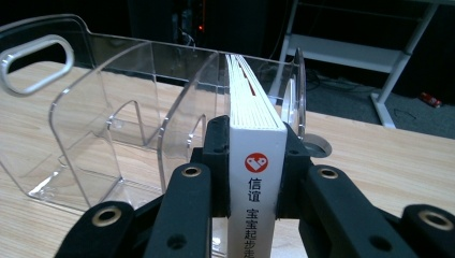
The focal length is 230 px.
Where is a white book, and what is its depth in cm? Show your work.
Pixel: (258, 131)
Opposite edges: (230, 155), (284, 155)
Size in pixels = 284 − 230 = 54 px
Real size ≈ 1.7 cm
Depth = focal length × real size / size in pixels = 230 × 1.7 / 54 = 7.2 cm
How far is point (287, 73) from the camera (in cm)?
22.8
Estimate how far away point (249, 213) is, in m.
0.08
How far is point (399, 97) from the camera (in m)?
1.74
